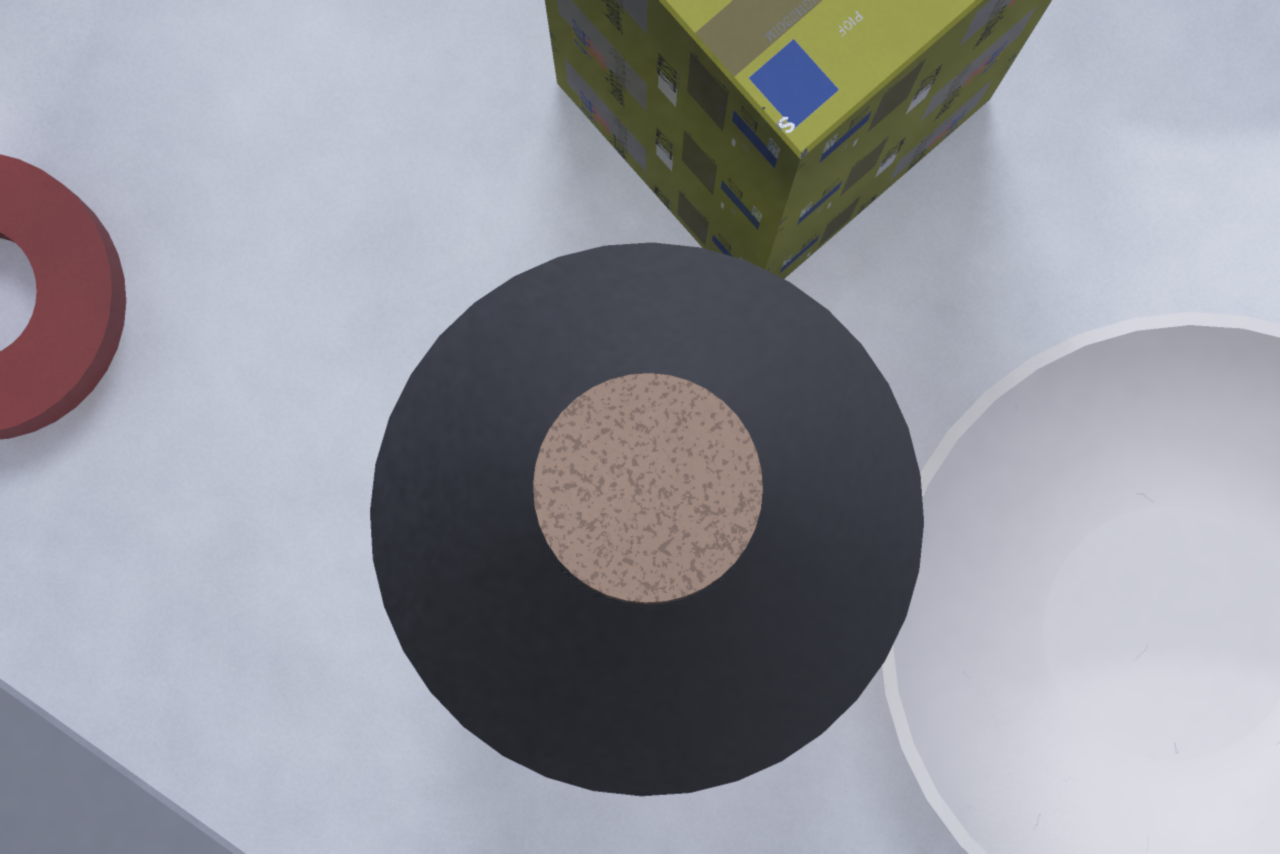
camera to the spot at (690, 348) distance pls 40.7 centimetres
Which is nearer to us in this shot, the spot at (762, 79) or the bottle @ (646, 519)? the bottle @ (646, 519)
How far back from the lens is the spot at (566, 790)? 67.1 centimetres
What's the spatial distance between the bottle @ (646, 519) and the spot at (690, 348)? 4.9 centimetres
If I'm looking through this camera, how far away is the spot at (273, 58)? 68.6 centimetres
